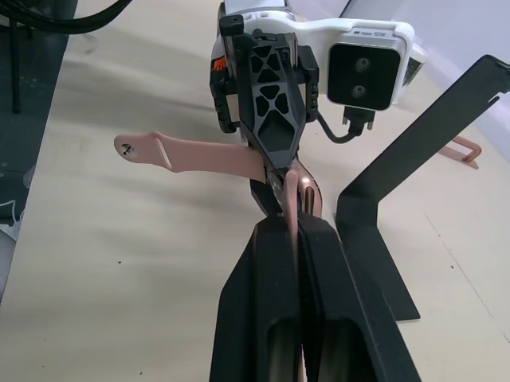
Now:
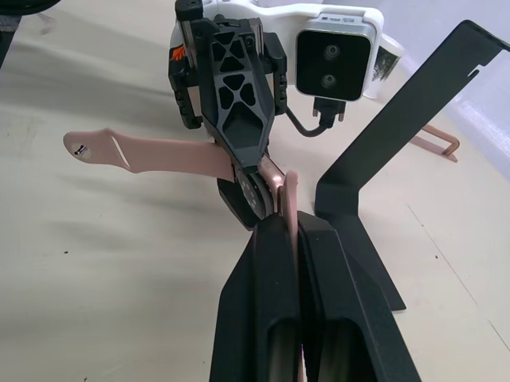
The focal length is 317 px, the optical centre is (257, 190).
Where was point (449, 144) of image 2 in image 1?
[471, 151]
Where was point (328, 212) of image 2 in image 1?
[348, 222]
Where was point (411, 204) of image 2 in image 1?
[429, 214]
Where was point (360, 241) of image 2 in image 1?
[378, 251]
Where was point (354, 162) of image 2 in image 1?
[375, 177]
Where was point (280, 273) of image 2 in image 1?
on the gripper
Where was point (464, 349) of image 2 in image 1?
[475, 358]
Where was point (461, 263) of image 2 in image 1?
[477, 273]
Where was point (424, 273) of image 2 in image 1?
[439, 283]
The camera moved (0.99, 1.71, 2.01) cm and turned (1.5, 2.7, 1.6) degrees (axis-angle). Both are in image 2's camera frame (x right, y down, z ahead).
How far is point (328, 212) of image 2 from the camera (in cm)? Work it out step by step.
Match in image 1: (348, 222)
Lens distortion: small
Without the rotation = (348, 222) rotated by (-1.5, -2.7, -1.6) degrees = (333, 228)
Parallax in y = 228 - 212 = 16 px
Pixels from centre = 228 - 190 = 38 px
Depth = (focal length * move down - pixels from centre * move ahead) / parallax = (317 * 1.71 - 38 * 2.01) / 16 = (542.07 - 76.38) / 16 = 465.69 / 16 = 29.1 cm
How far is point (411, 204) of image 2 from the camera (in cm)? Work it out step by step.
Match in image 1: (429, 214)
Lens distortion: small
Without the rotation = (429, 214) rotated by (-1.5, -2.7, -1.6) degrees = (411, 217)
Parallax in y = 217 - 204 = 13 px
Pixels from centre = 217 - 190 = 27 px
Depth = (focal length * move down - pixels from centre * move ahead) / parallax = (317 * 1.71 - 27 * 2.01) / 13 = (542.07 - 54.27) / 13 = 487.8 / 13 = 37.5 cm
